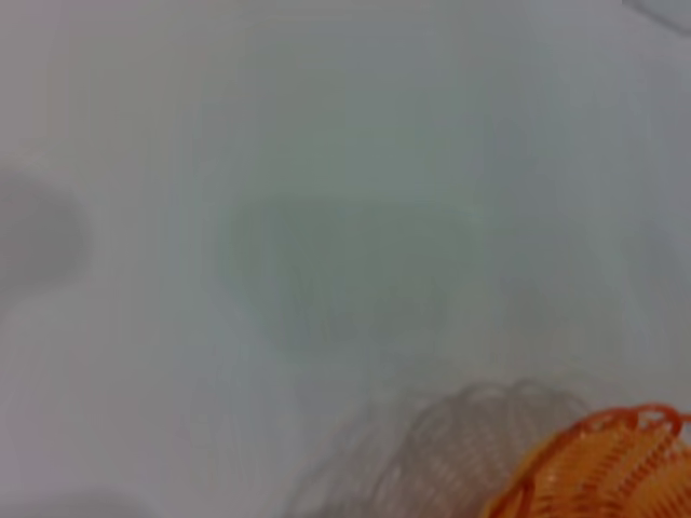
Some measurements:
Looking through the camera, the spot at pixel (x=432, y=101) is about 11.4 inches away.
Looking through the camera, the spot at pixel (x=653, y=144) is about 16.4 inches away.
Looking through the camera, the spot at pixel (x=299, y=158) is about 9.2 inches away.
Looking through the camera, the spot at pixel (x=648, y=219) is about 15.2 inches away.
